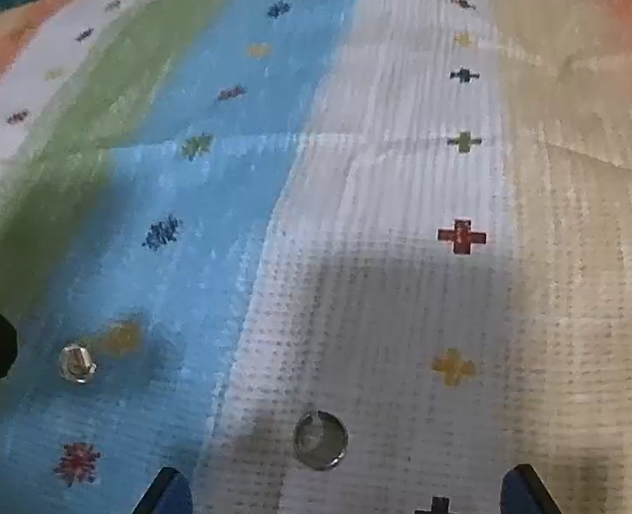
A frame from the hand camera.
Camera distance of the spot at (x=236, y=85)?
12.7 inches
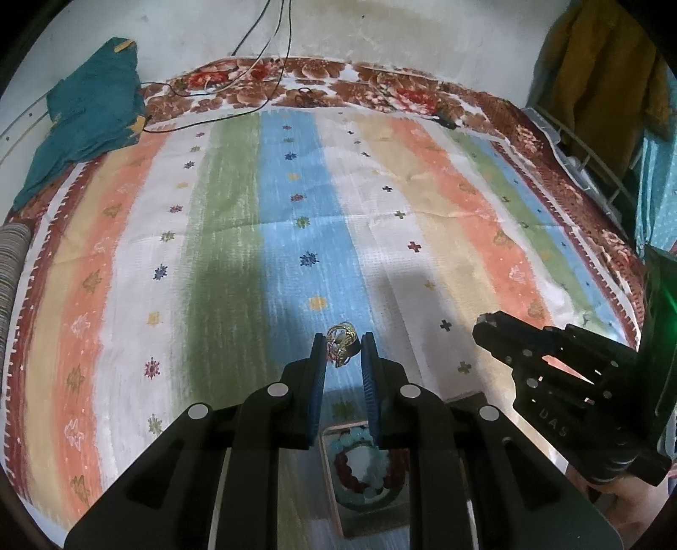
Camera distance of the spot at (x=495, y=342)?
5.9 inches
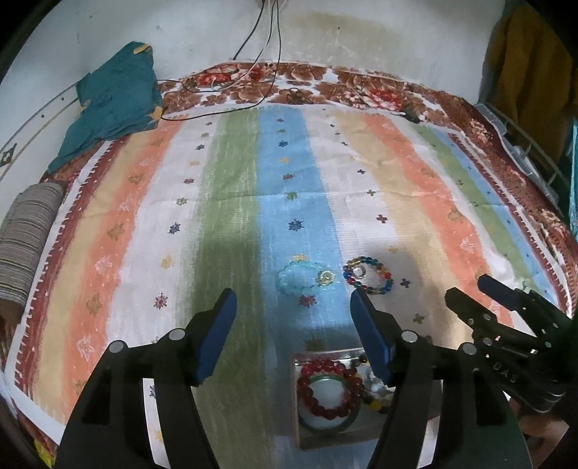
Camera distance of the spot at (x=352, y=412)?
7.1 inches
